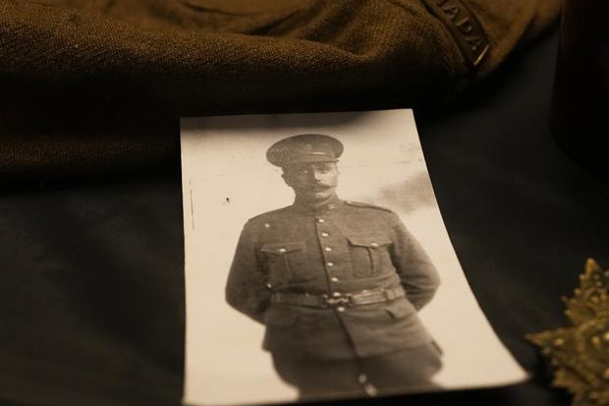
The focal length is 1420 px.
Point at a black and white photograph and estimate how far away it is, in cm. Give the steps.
Position in the image: (322, 266)
Edge pixels: (181, 128), (467, 387)
Apparent size = √((467 − 181)² + (387 − 128)²) = 386 px
True size ≈ 11.2 cm
Depth = focal length × true size / apparent size = 1420 × 11.2 / 386 = 41.2 cm
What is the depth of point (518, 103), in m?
0.513
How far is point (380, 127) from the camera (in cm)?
47.5
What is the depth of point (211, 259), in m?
0.413
